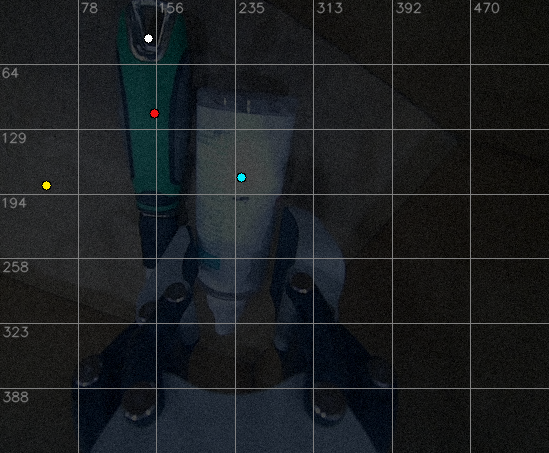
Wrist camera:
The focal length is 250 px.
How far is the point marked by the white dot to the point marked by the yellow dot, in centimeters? 10.6
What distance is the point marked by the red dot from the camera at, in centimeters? 10.0
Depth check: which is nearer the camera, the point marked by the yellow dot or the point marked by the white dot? point marked by the white dot
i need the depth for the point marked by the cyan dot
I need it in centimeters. 9.7
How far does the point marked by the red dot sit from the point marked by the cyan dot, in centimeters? 4.7
